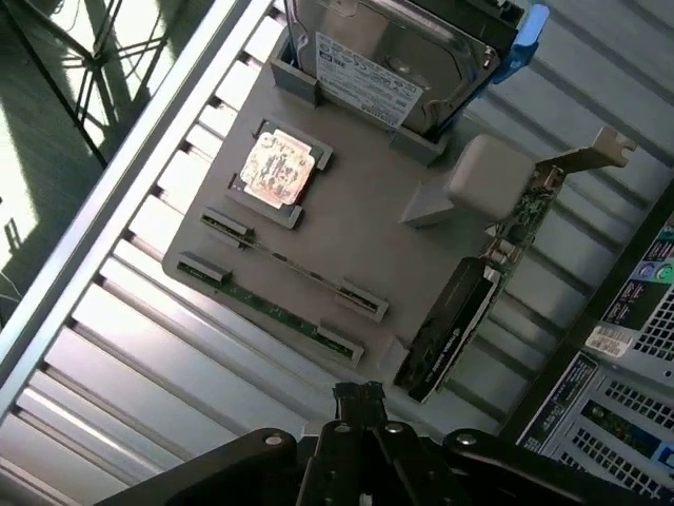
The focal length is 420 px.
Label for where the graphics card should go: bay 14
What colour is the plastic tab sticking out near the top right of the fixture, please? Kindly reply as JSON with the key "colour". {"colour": "blue"}
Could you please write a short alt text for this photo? A robot gripper hovers over computer parts held in a grey fixture on a ridged metal surface.
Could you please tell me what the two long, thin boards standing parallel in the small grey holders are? They appear to be sticks of computer memory (RAM).
Which lies at the greater depth: the hard drive at pixel (394,53) or the spot at (40,316)? the spot at (40,316)
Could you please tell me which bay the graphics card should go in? The graphics card should go in bay 14.
